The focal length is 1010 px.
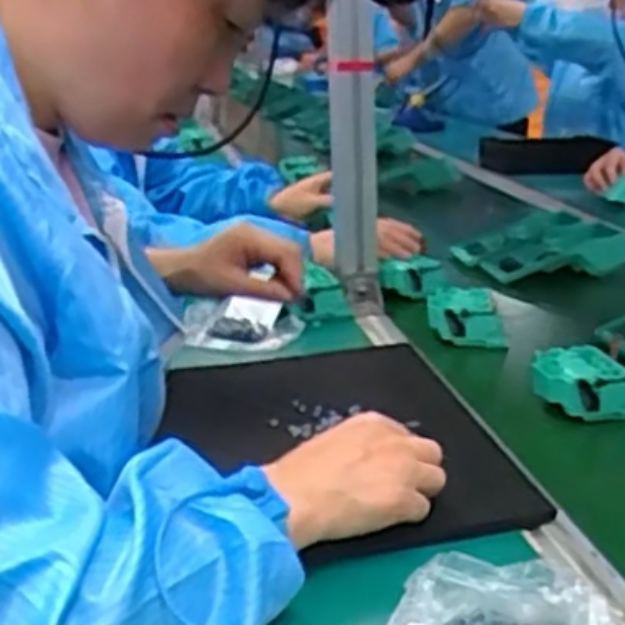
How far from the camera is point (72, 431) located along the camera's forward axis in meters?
0.542

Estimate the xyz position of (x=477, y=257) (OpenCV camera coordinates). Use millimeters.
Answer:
(219, -73, 1327)

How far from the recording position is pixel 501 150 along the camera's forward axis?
7.386ft

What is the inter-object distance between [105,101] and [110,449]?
0.210 m

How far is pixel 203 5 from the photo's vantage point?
593 mm

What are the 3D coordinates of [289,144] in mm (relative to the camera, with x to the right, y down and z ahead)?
(-59, -462, 2823)

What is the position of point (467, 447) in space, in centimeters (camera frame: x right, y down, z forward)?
(10.7, 9.4, 69.0)

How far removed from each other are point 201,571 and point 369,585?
133 mm

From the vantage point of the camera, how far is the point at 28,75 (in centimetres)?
62.3

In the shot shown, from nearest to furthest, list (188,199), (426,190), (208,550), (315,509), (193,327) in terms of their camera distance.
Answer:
(208,550), (315,509), (193,327), (188,199), (426,190)

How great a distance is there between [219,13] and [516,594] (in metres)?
0.368

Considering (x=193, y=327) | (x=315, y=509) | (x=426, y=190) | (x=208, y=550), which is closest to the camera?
(x=208, y=550)

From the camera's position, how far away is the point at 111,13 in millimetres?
594

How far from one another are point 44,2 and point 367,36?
46.7cm

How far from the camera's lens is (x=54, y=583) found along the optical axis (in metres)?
0.446

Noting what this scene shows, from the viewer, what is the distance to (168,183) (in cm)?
159.7

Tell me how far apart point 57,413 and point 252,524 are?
118 millimetres

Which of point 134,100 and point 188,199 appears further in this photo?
point 188,199

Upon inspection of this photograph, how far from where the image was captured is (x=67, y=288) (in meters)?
0.515

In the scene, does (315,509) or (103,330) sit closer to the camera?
(103,330)

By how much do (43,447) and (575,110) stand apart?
237.8cm

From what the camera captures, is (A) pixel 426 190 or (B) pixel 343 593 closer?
(B) pixel 343 593

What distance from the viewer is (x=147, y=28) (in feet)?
1.955
